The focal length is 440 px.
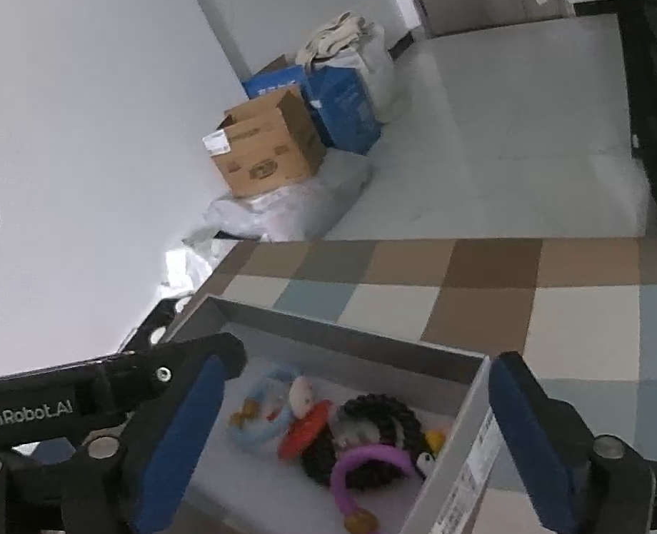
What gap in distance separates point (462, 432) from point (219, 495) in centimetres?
15.8

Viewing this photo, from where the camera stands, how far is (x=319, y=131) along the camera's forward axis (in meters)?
1.309

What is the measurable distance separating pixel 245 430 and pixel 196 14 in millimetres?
1307

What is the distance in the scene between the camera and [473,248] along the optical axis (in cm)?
29.4

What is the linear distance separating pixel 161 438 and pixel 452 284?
23.4 centimetres

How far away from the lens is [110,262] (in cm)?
105.0

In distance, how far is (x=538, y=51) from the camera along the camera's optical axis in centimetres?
159.4

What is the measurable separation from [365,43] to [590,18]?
1.323 meters

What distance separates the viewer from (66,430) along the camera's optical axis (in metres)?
0.107

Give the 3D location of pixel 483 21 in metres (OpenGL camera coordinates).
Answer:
(0.846, 1.364, -2.065)

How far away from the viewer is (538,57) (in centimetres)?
155.1

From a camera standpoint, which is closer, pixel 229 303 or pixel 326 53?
pixel 229 303

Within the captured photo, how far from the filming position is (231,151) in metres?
1.163

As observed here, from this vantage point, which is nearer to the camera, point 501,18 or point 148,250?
point 148,250

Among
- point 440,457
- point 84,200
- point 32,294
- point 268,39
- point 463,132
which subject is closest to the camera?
point 440,457

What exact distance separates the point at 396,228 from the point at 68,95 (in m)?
0.909

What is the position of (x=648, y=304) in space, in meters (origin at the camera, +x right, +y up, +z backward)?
(0.174, -0.023, -0.194)

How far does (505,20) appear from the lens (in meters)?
1.998

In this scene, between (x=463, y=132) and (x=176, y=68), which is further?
(x=463, y=132)

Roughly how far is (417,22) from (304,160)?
1.678 m

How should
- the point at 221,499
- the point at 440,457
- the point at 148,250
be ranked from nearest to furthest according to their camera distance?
the point at 440,457 → the point at 221,499 → the point at 148,250

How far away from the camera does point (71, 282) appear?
96.9cm

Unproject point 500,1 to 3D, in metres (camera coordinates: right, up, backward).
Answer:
(0.916, 1.427, -1.932)
